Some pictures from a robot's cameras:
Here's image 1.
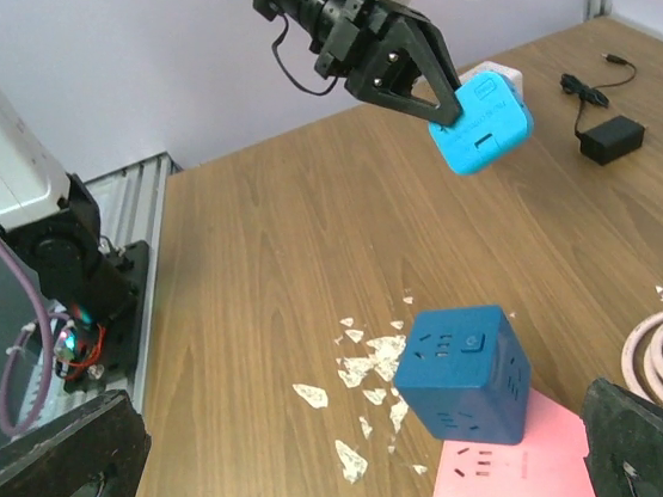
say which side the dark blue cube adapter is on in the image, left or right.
Right

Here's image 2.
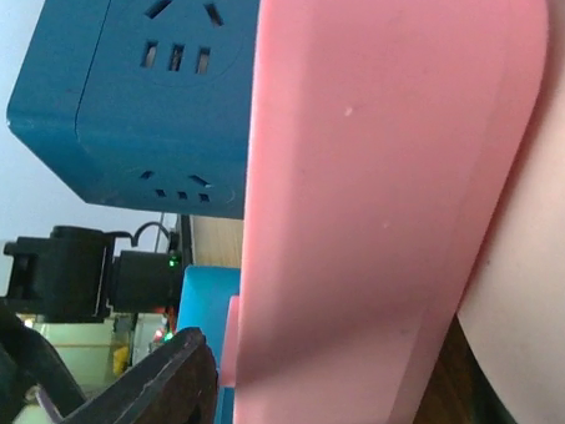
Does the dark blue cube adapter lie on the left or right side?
Left

